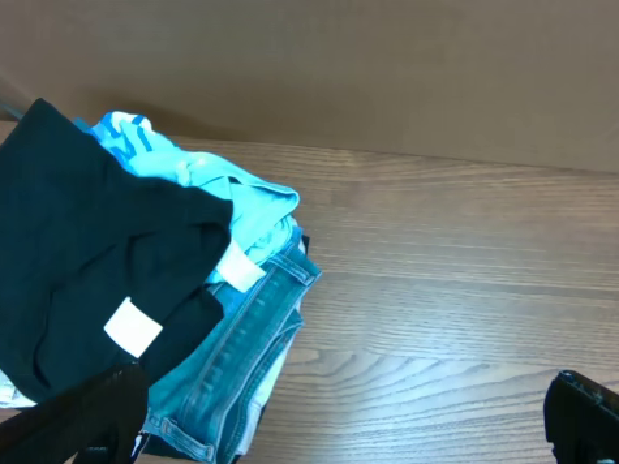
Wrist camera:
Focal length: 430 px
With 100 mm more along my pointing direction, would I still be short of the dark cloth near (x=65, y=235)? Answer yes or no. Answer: Yes
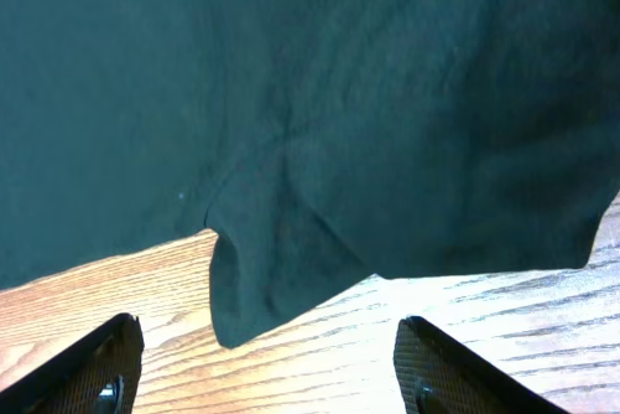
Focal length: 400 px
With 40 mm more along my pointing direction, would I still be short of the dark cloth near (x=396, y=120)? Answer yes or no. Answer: Yes
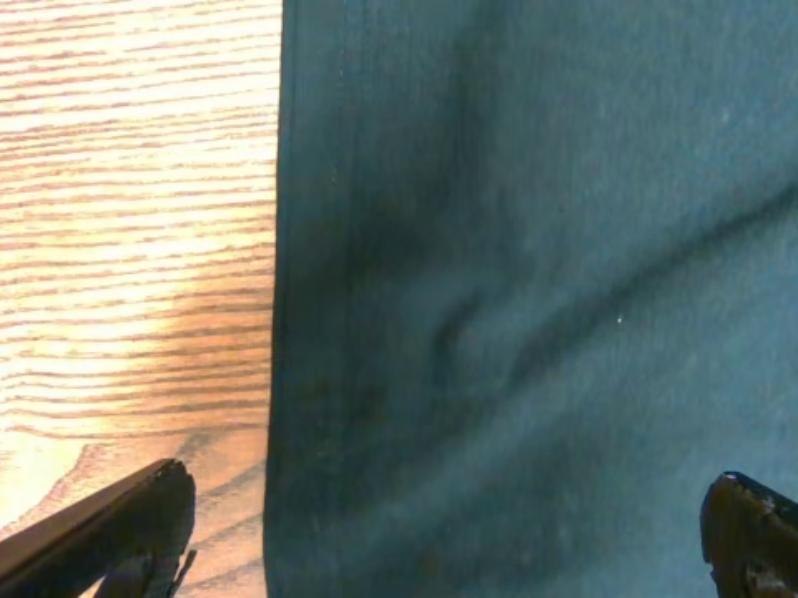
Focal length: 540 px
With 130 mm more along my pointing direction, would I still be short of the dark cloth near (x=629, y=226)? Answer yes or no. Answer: No
